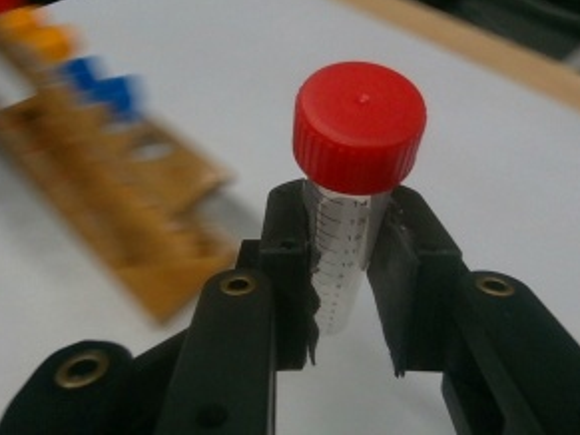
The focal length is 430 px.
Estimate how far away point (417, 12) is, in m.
0.529
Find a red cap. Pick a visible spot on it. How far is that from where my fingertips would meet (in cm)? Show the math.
Where the fingertips would meet: at (332, 220), depth ≈ 11.2 cm
Red cap: at (359, 122), depth ≈ 6.0 cm
Ahead = object depth - fingertip depth = 6.0 - 11.2 = -5.2 cm
Right of the fingertips ≈ 0.0 cm
Down from the fingertips ≈ -1.7 cm
Total distance = sqrt(ahead^2 + right^2 + down^2) = sqrt((-5.2)^2 + 0.0^2 + (-1.7)^2) = 5.5 cm
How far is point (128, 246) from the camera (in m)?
0.272
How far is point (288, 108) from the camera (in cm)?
38.3
